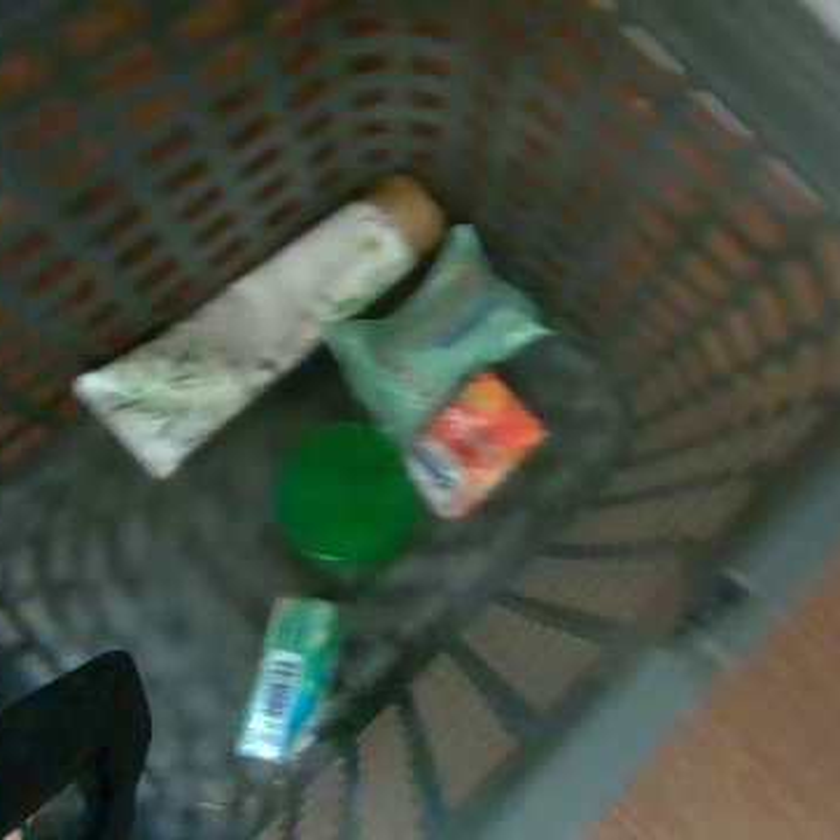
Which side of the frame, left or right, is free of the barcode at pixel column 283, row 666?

Right.

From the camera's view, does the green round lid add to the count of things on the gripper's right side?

No.

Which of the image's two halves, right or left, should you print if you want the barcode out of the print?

Right.

